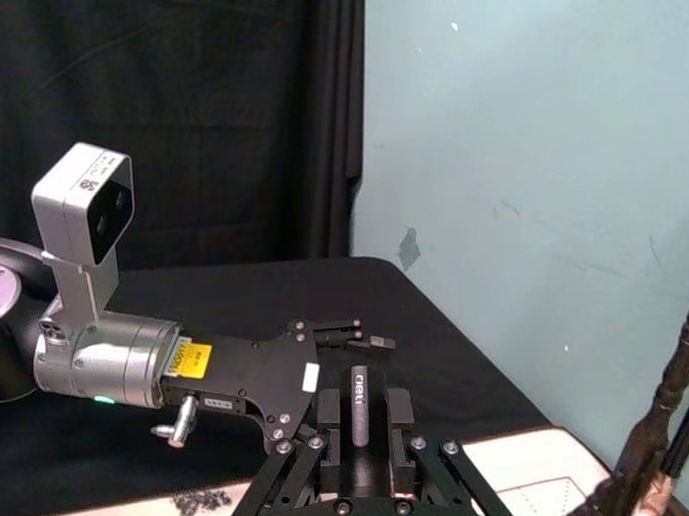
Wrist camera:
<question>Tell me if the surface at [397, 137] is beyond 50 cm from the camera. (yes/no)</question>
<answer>yes</answer>
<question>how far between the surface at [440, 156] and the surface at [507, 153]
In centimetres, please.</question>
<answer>roughly 14.2 cm</answer>
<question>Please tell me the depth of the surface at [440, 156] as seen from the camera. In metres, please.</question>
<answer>roughly 0.647 m</answer>
